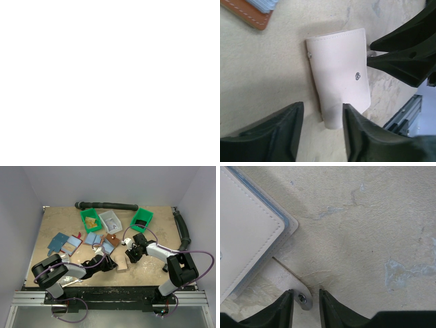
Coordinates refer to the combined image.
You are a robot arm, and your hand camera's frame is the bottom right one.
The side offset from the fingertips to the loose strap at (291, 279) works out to 1.4 cm left.
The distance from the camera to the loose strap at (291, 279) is 15.3 cm.
